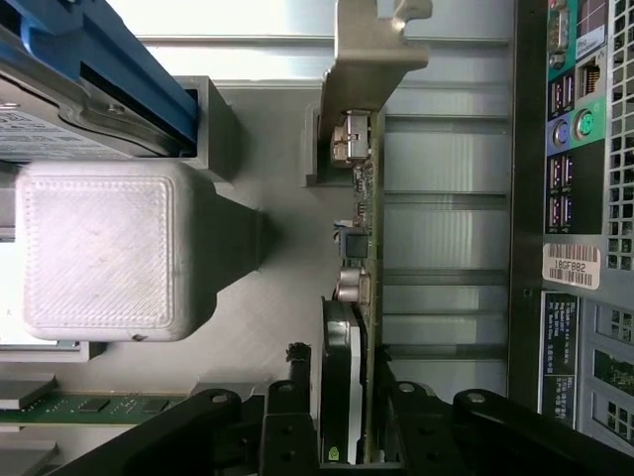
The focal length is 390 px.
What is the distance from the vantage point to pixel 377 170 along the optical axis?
0.116 meters

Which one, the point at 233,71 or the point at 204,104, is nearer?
the point at 204,104

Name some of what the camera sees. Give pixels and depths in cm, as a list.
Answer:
- gpu (342, 367): 12.4 cm

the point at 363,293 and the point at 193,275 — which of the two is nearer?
the point at 193,275

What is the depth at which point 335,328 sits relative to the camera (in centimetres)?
12.8

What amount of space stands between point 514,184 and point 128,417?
211 millimetres

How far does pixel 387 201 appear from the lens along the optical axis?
20.3 centimetres

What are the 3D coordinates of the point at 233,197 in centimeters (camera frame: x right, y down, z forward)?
(-4.2, -2.3, 19.8)

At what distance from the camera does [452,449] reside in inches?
3.07

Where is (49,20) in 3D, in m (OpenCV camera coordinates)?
(-0.048, -0.040, 0.070)

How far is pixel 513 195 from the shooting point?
18.6 cm

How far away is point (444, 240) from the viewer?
20.3 centimetres

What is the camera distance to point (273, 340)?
7.91 inches

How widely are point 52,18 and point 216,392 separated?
9.0 centimetres

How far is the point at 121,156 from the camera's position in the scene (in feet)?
0.515

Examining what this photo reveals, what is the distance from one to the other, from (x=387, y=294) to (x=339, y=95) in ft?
0.417

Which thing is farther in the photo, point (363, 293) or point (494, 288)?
point (494, 288)

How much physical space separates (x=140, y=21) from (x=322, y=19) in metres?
0.095
